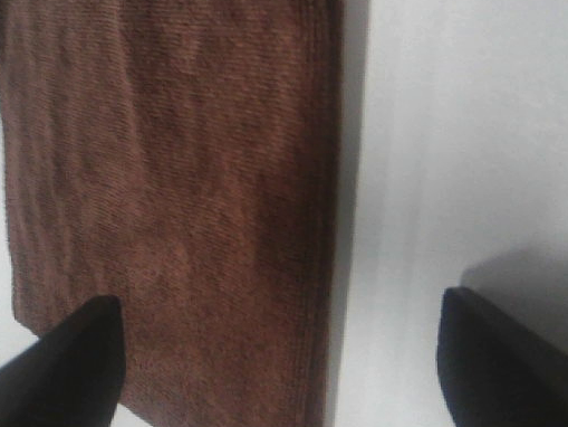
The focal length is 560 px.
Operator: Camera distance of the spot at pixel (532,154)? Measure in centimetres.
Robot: 10.3 centimetres
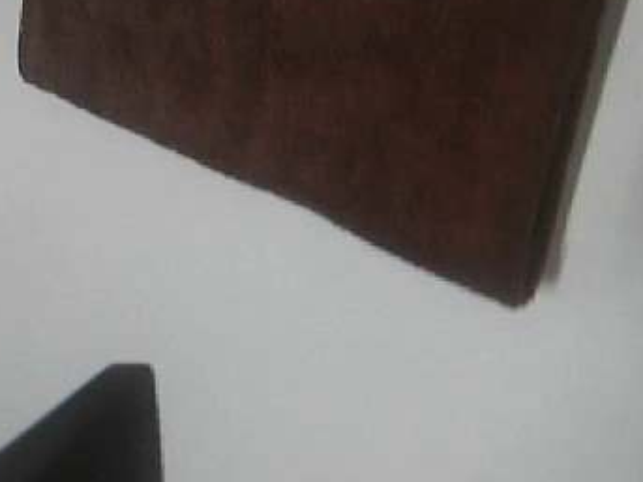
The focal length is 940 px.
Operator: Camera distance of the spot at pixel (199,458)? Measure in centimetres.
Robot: 28.5 centimetres
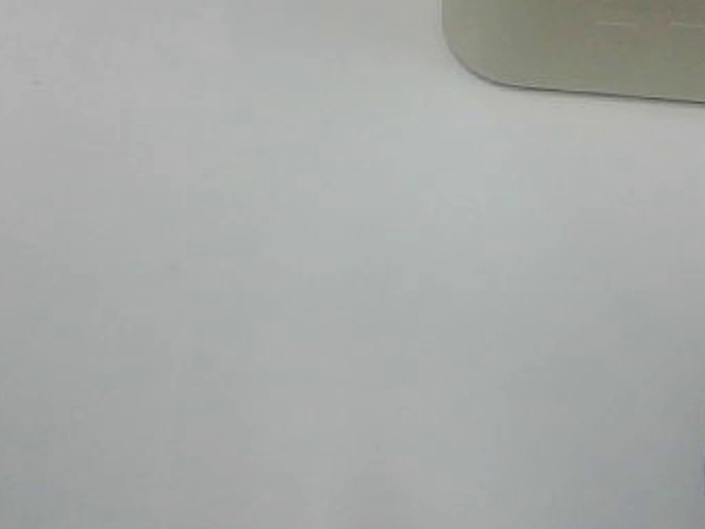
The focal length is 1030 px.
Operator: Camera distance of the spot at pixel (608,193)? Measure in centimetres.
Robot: 39.8 centimetres
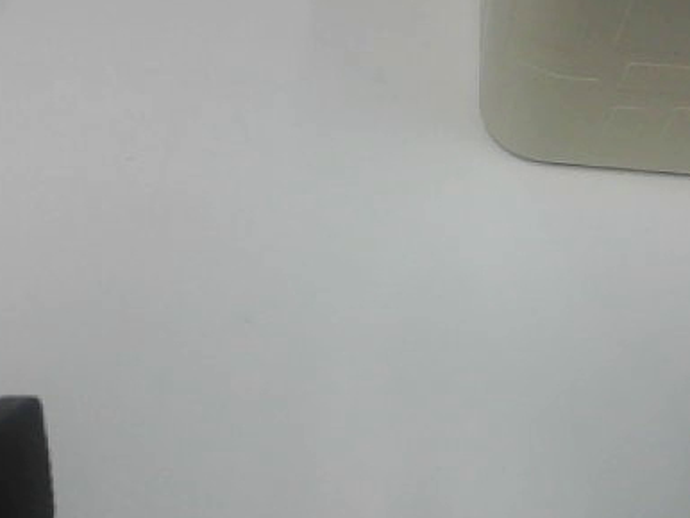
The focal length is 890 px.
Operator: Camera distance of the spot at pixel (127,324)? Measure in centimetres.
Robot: 37.5 centimetres
